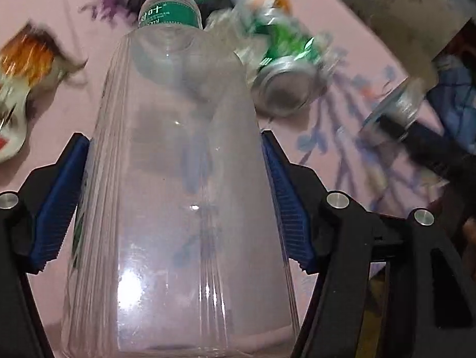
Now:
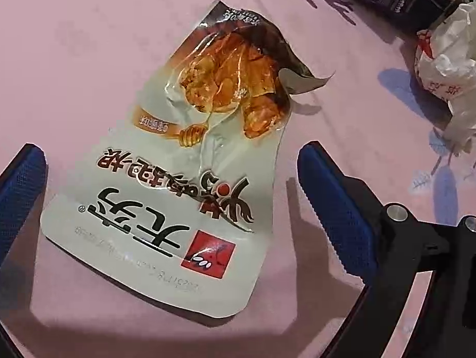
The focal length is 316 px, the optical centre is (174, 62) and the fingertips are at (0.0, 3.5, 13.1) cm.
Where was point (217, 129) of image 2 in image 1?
[9, 84]
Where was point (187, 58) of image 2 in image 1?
[6, 49]
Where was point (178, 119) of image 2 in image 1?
out of view
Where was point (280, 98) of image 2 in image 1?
[52, 72]
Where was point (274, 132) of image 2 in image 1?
[44, 89]
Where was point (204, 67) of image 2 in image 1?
[12, 54]
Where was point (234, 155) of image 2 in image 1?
[18, 96]
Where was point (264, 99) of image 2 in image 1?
[43, 72]
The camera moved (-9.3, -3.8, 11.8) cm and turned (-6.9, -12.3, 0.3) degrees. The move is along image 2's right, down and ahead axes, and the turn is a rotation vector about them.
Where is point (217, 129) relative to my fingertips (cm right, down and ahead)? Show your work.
Match in image 1: (9, 84)
Lens distortion: too large to triangulate
Depth ≈ 12.8 cm
Right of the camera = (x - centre x) · depth / focal length = (217 - 174) · 12.8 / 316 = 1.7 cm
Down from the camera = (y - centre y) · depth / focal length = (129 - 62) · 12.8 / 316 = 2.7 cm
From the fingertips = (right, down, depth) - fingertips = (1.7, 2.7, 12.8) - (0.0, 3.5, 13.1) = (1.7, -0.8, -0.3) cm
If I closed now, would that point be between the fingertips? yes
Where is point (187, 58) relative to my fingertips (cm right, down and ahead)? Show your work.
Match in image 1: (6, 49)
Lens distortion: too large to triangulate
Depth ≈ 14.2 cm
Right of the camera = (x - centre x) · depth / focal length = (187 - 174) · 14.2 / 316 = 0.6 cm
Down from the camera = (y - centre y) · depth / focal length = (58 - 62) · 14.2 / 316 = -0.2 cm
From the fingertips = (right, down, depth) - fingertips = (0.6, -0.2, 14.2) - (0.0, 3.5, 13.1) = (0.6, -3.7, 1.1) cm
If I closed now, would that point be between the fingertips? no
